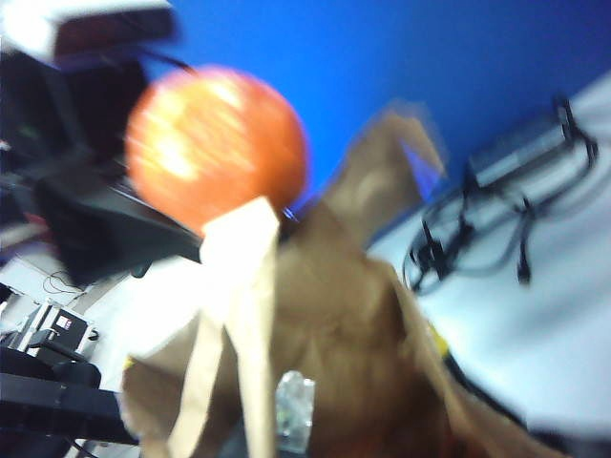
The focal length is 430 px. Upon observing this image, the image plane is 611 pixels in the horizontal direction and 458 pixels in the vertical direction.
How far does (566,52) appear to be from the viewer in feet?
1.684

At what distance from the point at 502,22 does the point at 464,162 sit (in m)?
0.173

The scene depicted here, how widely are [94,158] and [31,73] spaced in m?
0.049

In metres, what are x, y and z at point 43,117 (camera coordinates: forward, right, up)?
(0.224, -0.138, 0.057)

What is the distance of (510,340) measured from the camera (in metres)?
0.430

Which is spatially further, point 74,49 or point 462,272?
point 462,272

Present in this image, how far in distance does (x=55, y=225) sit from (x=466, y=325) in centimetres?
41.0

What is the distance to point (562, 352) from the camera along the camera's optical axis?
0.391 metres

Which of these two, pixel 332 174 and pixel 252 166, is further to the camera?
pixel 332 174

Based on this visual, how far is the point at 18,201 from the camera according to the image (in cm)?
19.5

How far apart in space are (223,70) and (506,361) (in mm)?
414

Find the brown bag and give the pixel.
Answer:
(334, 323)

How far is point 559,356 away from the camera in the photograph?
391mm

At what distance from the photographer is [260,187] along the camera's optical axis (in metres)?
0.168

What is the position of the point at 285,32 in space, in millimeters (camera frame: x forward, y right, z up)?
(455, -26, 203)

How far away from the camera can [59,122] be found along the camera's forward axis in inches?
8.91

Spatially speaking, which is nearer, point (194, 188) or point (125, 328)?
point (194, 188)

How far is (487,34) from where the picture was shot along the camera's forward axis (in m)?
0.487
